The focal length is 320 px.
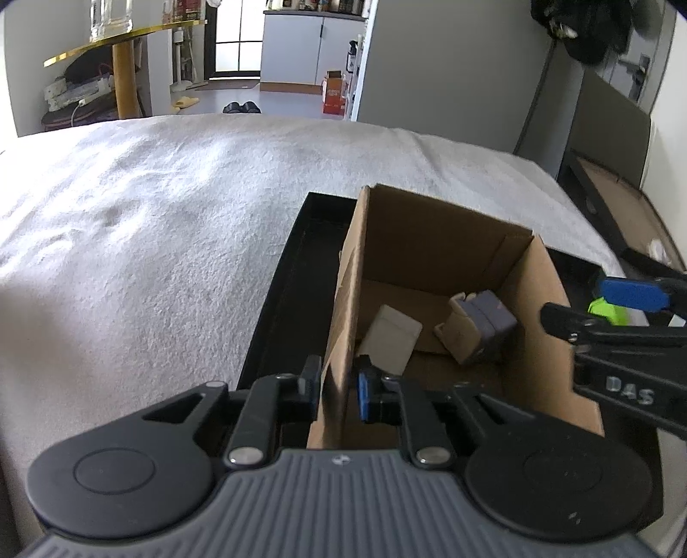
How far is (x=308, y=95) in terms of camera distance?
2299 millimetres

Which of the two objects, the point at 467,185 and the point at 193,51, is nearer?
the point at 467,185

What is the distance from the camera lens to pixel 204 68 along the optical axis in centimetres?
245.4

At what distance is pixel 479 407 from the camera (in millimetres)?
79

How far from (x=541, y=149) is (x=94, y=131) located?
1885mm

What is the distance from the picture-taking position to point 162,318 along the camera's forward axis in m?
0.243

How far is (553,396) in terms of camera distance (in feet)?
0.565

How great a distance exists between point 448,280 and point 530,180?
0.482m

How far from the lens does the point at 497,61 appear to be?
116.5cm

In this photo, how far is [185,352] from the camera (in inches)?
8.91

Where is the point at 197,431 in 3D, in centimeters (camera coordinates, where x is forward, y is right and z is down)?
(6.6, -3.4, 3.5)

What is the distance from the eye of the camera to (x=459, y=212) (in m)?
0.227

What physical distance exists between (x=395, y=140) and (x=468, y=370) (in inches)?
20.35

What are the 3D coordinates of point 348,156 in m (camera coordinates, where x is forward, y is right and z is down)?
(0.529, 0.018, -0.227)

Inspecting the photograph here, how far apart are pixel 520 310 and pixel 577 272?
0.724ft

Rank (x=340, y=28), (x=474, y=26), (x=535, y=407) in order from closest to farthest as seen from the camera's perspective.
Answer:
(x=535, y=407) → (x=474, y=26) → (x=340, y=28)

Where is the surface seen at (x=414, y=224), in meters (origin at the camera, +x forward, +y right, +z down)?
(0.238, 0.058, -0.047)

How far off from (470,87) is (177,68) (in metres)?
2.600

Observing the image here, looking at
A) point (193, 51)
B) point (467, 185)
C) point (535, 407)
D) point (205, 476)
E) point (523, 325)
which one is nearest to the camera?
point (205, 476)

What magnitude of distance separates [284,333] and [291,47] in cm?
271.8

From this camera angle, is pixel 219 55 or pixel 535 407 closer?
pixel 535 407

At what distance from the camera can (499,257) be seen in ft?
0.821

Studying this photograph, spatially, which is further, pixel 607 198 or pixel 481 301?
pixel 607 198
